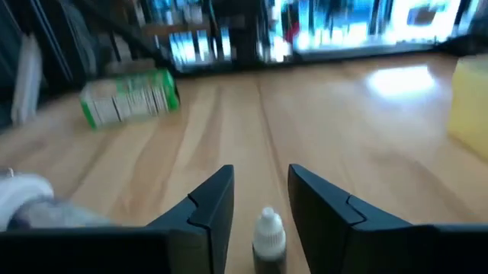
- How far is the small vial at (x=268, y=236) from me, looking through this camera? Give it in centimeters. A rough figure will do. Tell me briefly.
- Around 12 centimetres.
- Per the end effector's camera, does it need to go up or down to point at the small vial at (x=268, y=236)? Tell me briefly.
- It has to go down to point at the small vial at (x=268, y=236).
